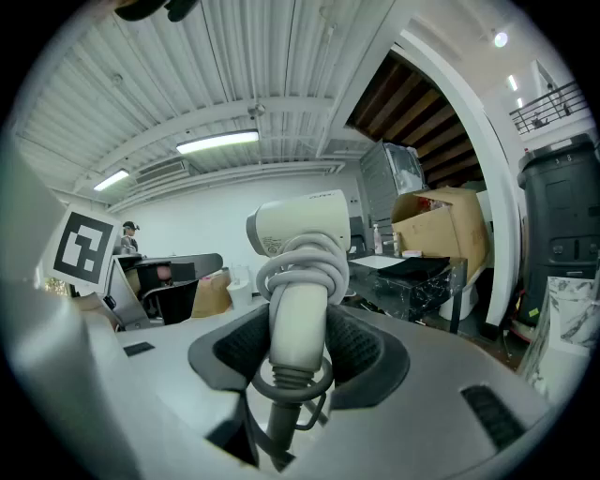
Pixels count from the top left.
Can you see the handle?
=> Yep
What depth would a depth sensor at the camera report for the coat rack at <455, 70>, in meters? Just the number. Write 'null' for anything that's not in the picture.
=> null
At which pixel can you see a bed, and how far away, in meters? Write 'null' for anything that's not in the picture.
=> null
